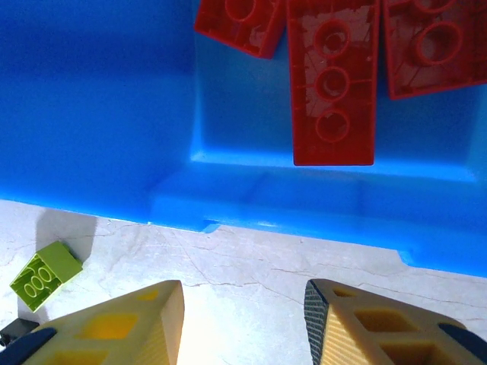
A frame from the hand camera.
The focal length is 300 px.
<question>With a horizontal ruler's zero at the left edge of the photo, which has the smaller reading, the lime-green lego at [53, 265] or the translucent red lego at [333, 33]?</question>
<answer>The lime-green lego</answer>
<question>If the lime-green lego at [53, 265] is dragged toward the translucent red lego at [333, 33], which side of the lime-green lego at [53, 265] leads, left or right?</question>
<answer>Right</answer>
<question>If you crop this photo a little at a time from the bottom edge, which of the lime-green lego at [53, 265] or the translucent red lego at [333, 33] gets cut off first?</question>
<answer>The lime-green lego</answer>
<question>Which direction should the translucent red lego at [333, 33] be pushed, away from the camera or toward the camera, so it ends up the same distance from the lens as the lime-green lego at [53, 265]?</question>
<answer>Away from the camera</answer>
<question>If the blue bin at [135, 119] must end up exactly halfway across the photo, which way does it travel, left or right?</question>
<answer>Right</answer>
